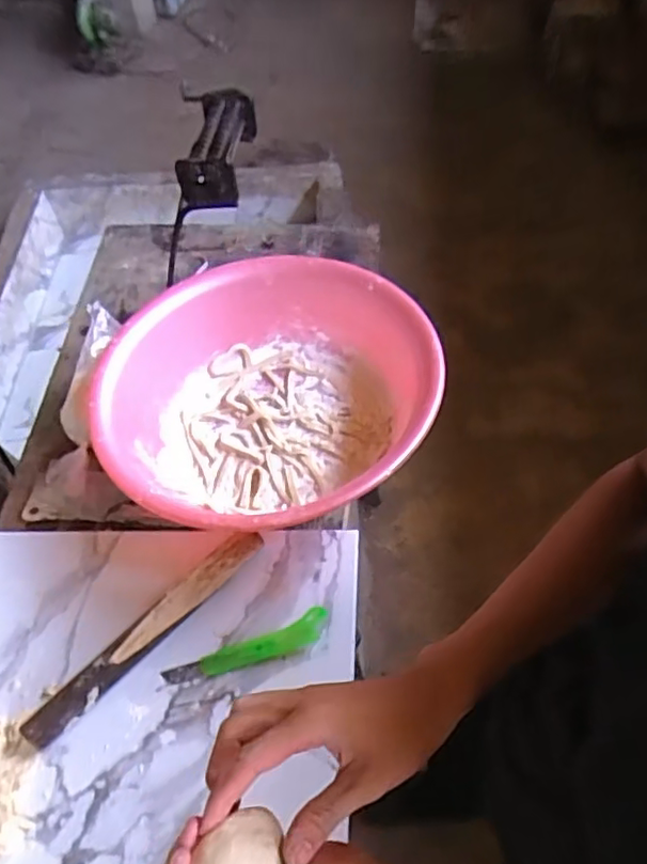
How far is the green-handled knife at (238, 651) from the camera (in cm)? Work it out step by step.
Edge pixels: (169, 685), (329, 615)
Actual span parallel to the image plane ≈ 18.9 cm
Apparent span = √((329 - 169)² + (685 - 615)²) = 175 px
Focal length ≈ 650 px
Depth = focal length · actual span / apparent span = 650 · 18.9 / 175 = 70.2 cm
